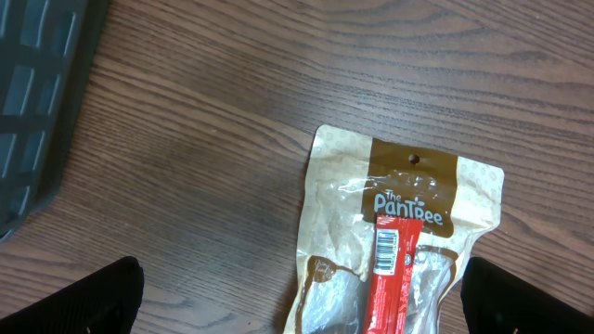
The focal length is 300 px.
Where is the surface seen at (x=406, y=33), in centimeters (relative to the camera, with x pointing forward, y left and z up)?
(22.5, -8.1, 10.1)

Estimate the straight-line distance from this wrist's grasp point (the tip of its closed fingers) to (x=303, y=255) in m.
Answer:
0.147

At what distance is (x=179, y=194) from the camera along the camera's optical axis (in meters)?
0.237

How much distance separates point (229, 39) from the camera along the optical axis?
0.223 meters

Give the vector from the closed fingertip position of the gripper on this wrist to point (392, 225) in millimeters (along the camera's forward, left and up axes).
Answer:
(118, -68, -8)

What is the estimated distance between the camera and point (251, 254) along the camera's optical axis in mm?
244

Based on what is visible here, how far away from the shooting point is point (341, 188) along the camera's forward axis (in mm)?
222

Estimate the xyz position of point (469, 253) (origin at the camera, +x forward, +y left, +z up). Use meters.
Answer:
(0.237, -0.136, -0.068)

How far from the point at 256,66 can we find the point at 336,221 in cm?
13.0

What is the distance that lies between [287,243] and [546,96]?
23.5 centimetres

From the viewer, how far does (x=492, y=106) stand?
23.4 cm

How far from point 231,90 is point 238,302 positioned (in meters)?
0.172

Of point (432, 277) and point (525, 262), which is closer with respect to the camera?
point (432, 277)

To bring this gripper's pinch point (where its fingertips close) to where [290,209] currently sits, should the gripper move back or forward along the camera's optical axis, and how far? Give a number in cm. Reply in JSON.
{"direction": "forward", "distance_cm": 14.5}

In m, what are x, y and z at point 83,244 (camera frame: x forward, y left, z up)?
(0.240, 0.172, -0.062)

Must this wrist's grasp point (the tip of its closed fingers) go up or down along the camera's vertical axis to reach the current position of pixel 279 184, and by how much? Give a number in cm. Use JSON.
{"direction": "up", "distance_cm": 2.1}

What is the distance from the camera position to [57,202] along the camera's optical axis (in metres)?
0.235

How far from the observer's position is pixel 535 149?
0.239 meters

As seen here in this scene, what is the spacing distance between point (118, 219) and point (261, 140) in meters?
0.131

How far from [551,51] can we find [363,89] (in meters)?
0.148

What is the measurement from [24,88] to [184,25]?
108mm

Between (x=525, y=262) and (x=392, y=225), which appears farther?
(x=525, y=262)

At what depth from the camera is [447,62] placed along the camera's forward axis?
229 mm

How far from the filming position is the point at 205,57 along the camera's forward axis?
0.734 feet

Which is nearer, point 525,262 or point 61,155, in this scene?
point 61,155
